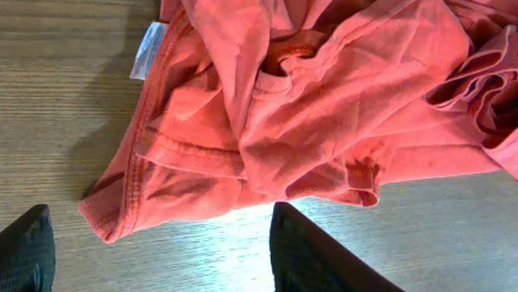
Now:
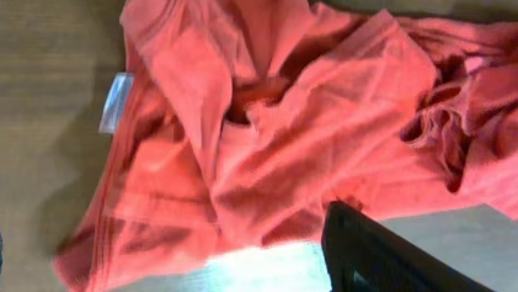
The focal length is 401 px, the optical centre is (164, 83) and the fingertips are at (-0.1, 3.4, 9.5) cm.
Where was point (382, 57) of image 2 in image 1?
[415, 18]
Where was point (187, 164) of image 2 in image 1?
[217, 114]
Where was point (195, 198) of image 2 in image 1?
[222, 148]
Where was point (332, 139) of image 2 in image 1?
[360, 98]
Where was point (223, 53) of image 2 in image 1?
[262, 2]
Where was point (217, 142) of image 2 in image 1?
[250, 92]
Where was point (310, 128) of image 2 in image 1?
[340, 84]
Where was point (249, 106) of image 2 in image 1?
[284, 57]
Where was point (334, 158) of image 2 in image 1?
[360, 116]
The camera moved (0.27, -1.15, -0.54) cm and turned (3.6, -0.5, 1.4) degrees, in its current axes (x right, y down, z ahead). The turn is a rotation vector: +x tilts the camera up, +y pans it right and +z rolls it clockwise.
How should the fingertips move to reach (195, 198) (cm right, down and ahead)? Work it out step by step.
In image 1: (222, 148)
Lens distortion: too large to triangulate
Depth by eye ≈ 23.4 cm
Right of the camera = (x − centre x) × depth / focal length = (195 − 164) × 23.4 / 401 = 1.8 cm
Down from the camera = (y − centre y) × depth / focal length = (198 − 83) × 23.4 / 401 = 6.7 cm
From the fingertips = (right, down, depth) − fingertips = (1.8, 6.7, 23.4) − (-0.1, 3.4, 9.5) = (1.9, 3.3, 13.9) cm
Between the fingers? no
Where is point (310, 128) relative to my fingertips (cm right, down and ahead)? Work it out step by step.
In image 1: (340, 84)
Lens distortion: too large to triangulate
Depth by eye ≈ 24.2 cm
Right of the camera = (x − centre x) × depth / focal length = (310 − 164) × 24.2 / 401 = 8.8 cm
Down from the camera = (y − centre y) × depth / focal length = (128 − 83) × 24.2 / 401 = 2.7 cm
From the fingertips = (right, down, depth) − fingertips = (8.8, 2.7, 24.2) − (-0.1, 3.4, 9.5) = (8.9, -0.7, 14.7) cm
Between the fingers? no
